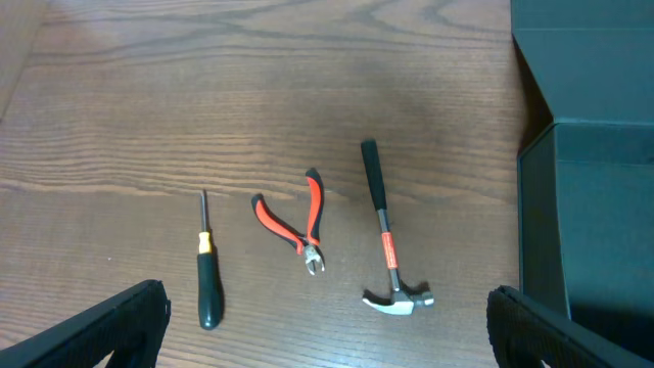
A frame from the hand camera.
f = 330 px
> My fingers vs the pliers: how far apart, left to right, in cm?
Left: 2.7cm
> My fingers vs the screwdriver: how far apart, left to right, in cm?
Left: 12.1cm
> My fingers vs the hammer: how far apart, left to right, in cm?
Right: 7.4cm
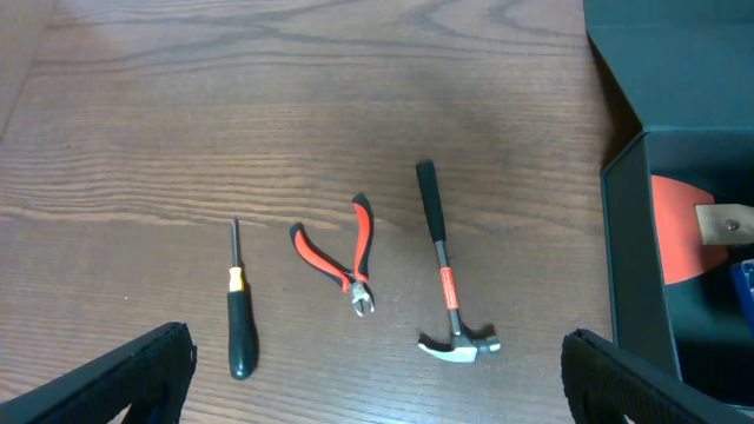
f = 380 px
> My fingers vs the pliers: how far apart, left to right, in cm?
Left: 2.5cm
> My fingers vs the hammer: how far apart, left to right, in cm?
Right: 7.4cm
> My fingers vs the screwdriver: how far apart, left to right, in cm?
Left: 12.3cm
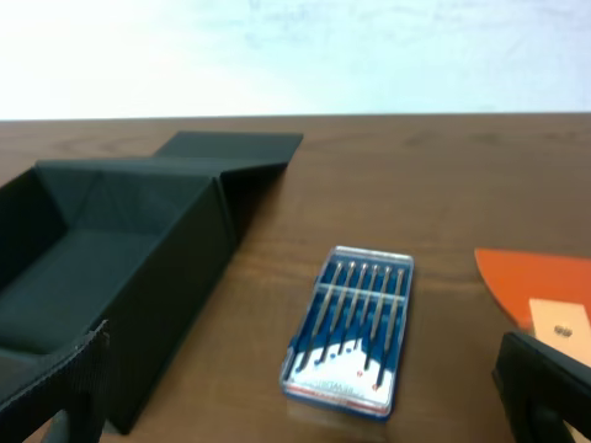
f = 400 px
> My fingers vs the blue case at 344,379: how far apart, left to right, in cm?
Right: 2.6cm
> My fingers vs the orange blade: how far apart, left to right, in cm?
Right: 16.6cm
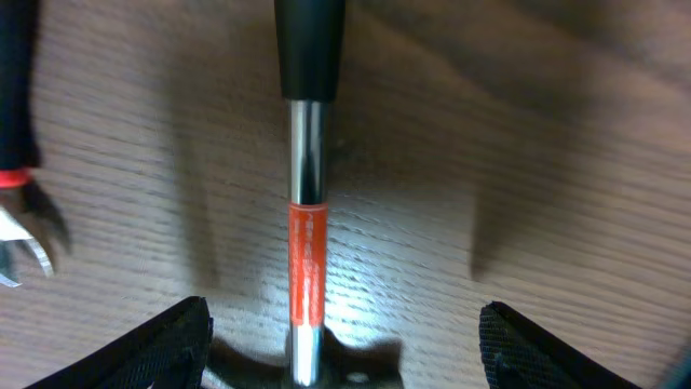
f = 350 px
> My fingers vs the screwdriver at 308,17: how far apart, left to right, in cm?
Left: 0.7cm
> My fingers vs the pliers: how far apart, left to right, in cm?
Left: 8.2cm
